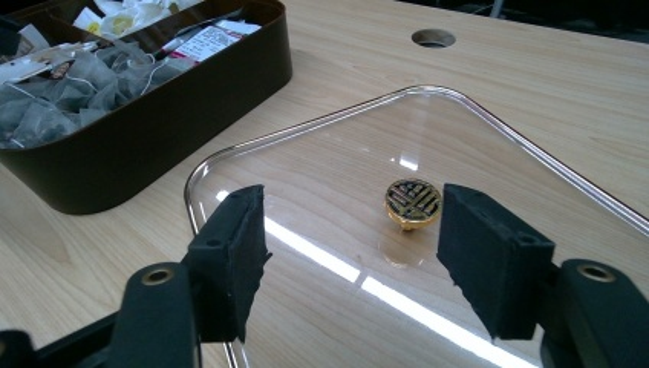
the round gold medallion how wide
Give it in cm.
Answer: 3.3 centimetres
depth of the round gold medallion
Give it in cm.
Answer: 19.6 centimetres
